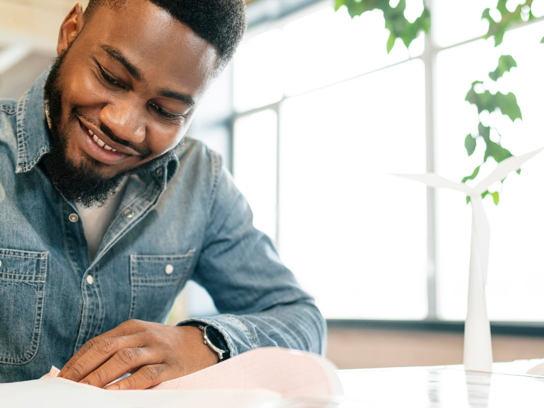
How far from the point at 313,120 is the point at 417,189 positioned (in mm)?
958

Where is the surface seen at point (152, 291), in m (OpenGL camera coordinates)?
(-0.21, -0.16, -1.30)

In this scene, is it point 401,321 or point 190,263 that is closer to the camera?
point 190,263

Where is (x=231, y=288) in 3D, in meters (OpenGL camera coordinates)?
(-0.08, -0.16, -1.40)

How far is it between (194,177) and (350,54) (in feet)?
10.9

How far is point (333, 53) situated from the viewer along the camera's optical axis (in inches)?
185

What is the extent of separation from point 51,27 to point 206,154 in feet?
13.0

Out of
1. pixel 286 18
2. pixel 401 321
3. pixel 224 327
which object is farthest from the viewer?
pixel 286 18

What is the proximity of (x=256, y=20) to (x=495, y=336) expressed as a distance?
266 centimetres

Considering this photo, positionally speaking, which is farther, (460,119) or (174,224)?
(460,119)

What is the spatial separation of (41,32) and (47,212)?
4.13 metres

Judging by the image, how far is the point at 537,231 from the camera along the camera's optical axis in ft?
11.7

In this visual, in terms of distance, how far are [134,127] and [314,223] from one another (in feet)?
12.2

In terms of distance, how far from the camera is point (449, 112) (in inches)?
157

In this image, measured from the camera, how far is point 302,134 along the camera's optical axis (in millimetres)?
4911

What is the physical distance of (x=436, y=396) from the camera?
78 centimetres

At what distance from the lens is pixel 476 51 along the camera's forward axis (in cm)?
381

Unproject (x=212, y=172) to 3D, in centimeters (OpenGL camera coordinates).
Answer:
(-12, 6, -145)

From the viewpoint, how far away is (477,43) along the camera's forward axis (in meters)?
3.77

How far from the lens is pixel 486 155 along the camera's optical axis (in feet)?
4.79

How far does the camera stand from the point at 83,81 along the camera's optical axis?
3.72 feet

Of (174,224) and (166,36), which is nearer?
(166,36)

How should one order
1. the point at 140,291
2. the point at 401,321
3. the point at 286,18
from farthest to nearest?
the point at 286,18 → the point at 401,321 → the point at 140,291
